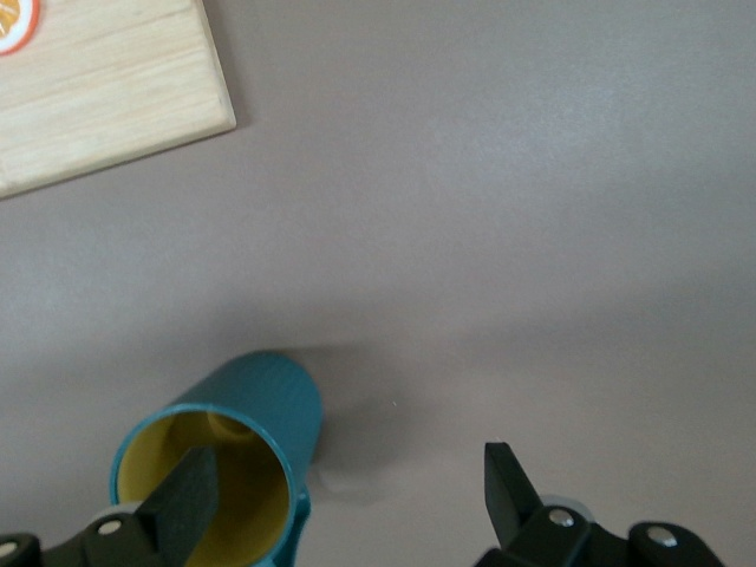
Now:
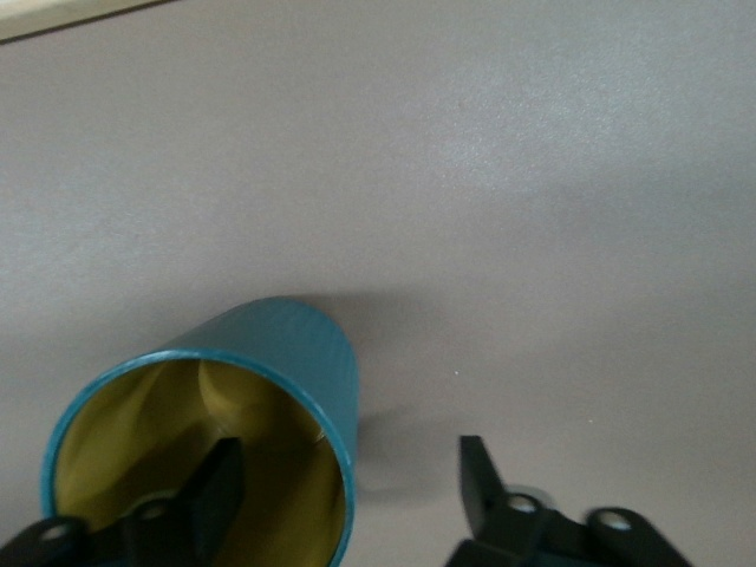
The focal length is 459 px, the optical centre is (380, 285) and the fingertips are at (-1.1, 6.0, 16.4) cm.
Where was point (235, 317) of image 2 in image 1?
[226, 373]
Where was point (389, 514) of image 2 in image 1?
[346, 510]
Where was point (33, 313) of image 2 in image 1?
[82, 350]
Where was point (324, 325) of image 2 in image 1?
[293, 373]
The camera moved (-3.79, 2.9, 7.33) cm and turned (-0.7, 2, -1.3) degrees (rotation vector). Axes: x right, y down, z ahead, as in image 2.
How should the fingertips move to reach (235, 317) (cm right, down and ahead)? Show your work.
In image 1: (226, 373)
Lens distortion: small
With the camera's turn undone = (226, 373) rotated by (0.7, -2, 1.3) degrees = (206, 365)
Disparity in y = 365 - 317 = 48 px
Pixels from centre = 365 - 285 = 80 px
Depth = (focal length * move down - pixels from centre * move ahead) / disparity = (459 * 2.9 - 80 * 7.33) / 48 = (1331.1 - 586.4) / 48 = 744.7 / 48 = 15.5 cm
Right of the camera = (x - centre x) * depth / focal length = (235 - 380) * 15.5 / 459 = -4.9 cm
Down from the camera = (y - centre y) * depth / focal length = (317 - 285) * 15.5 / 459 = 1.1 cm
From the fingertips = (right, down, depth) - fingertips = (-4.9, 1.1, 15.5) - (-1.1, 6.0, 16.4) = (-3.8, -4.9, -0.9) cm
Between the fingers? no
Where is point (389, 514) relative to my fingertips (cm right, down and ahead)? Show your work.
In image 1: (346, 510)
Lens distortion: small
With the camera's turn undone = (346, 510) rotated by (0.7, -2, 1.3) degrees = (325, 503)
Disparity in x = 325 - 389 = -64 px
Pixels from centre = 325 - 380 = -55 px
Depth = (focal length * move right - pixels from centre * move ahead) / disparity = (459 * (-3.79) - (-55) * 7.33) / (-64) = (-1739.61 - (-403.15)) / (-64) = -1336.46 / (-64) = 20.9 cm
Right of the camera = (x - centre x) * depth / focal length = (389 - 380) * 20.9 / 459 = 0.4 cm
Down from the camera = (y - centre y) * depth / focal length = (514 - 285) * 20.9 / 459 = 10.4 cm
From the fingertips = (right, down, depth) - fingertips = (0.4, 10.4, 20.9) - (-1.1, 6.0, 16.4) = (1.5, 4.4, 4.5) cm
Between the fingers? no
